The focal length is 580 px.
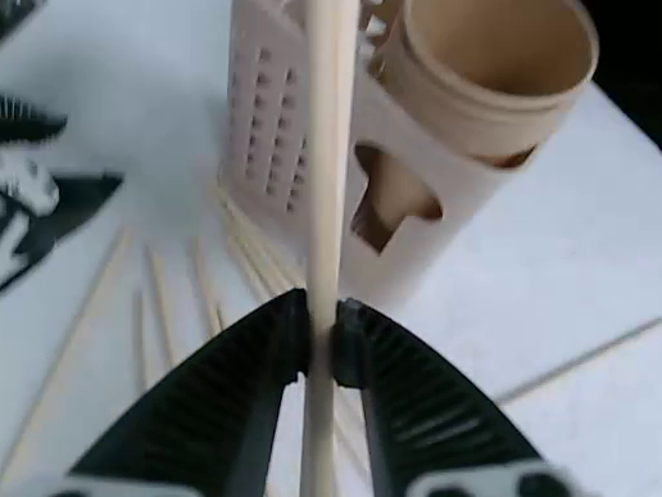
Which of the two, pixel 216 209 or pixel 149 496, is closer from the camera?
pixel 149 496

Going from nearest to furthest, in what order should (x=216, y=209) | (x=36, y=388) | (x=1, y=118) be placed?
(x=1, y=118) → (x=36, y=388) → (x=216, y=209)

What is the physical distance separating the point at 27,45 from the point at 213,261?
193mm

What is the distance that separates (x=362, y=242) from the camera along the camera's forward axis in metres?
0.305

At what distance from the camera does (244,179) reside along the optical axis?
340 mm

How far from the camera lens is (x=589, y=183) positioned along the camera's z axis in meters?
0.426

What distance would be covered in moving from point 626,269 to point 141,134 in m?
0.339

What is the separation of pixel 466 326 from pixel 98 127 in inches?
10.25

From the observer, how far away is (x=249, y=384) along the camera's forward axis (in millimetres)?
104

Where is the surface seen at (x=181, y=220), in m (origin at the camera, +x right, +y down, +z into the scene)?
(-0.089, -0.017, 0.353)

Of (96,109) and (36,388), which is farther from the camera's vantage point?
(96,109)

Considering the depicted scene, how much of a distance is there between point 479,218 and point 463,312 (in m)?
0.072

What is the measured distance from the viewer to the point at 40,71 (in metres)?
0.379

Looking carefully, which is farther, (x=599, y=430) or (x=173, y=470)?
(x=599, y=430)

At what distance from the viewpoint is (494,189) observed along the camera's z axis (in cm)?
22.8

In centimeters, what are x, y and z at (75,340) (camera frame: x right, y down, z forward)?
(-13.3, 4.8, 31.2)

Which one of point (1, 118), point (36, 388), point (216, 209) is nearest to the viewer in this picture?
point (1, 118)

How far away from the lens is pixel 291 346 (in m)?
0.124

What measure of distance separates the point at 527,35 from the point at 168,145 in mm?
232

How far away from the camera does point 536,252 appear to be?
1.273ft

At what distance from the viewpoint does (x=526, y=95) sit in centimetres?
24.1

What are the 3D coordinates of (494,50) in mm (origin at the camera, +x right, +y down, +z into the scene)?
(72, -87, 251)

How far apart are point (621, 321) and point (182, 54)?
34.9 cm
